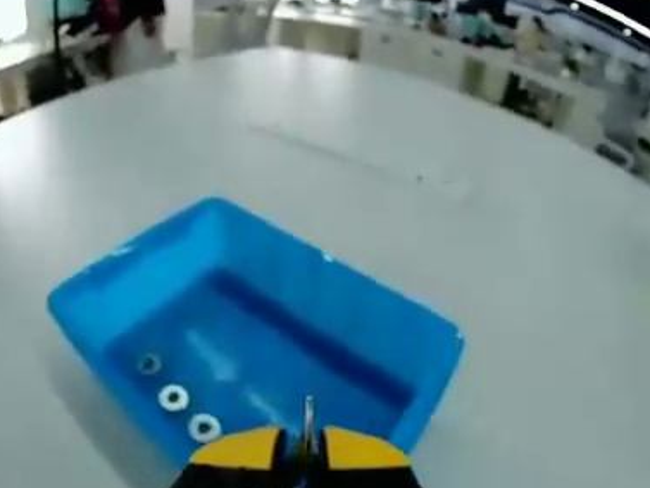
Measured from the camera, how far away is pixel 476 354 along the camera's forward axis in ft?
0.705

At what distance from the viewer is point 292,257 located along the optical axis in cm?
19.8

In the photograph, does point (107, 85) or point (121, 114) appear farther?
point (107, 85)

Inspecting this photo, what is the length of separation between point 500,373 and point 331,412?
0.372 ft

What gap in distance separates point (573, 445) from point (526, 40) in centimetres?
468.2

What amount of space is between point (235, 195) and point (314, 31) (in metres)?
2.865

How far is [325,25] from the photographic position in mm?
2610

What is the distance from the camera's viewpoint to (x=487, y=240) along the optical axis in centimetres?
31.5

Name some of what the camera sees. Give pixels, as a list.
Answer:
- tweezers [309,416]

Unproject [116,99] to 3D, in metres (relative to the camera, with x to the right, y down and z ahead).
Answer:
(-0.365, -0.261, 0.536)

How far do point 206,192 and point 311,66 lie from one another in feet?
2.027

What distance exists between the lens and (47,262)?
0.223 m

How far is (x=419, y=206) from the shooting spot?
345 mm

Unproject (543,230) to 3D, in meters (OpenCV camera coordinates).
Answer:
(0.240, -0.016, 0.349)

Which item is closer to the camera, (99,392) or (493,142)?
(99,392)

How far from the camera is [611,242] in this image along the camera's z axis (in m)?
0.359

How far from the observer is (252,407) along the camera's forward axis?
0.554ft

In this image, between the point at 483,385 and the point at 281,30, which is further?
the point at 281,30
